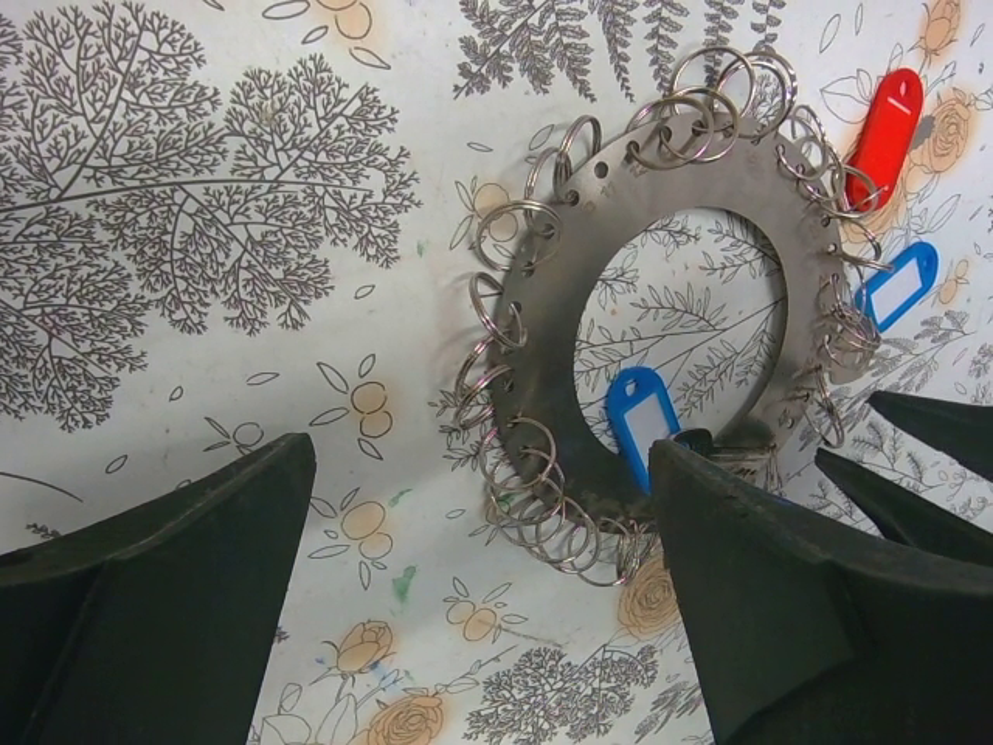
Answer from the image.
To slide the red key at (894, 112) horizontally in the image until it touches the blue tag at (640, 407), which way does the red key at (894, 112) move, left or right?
Left

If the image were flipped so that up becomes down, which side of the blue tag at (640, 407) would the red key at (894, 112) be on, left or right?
Right

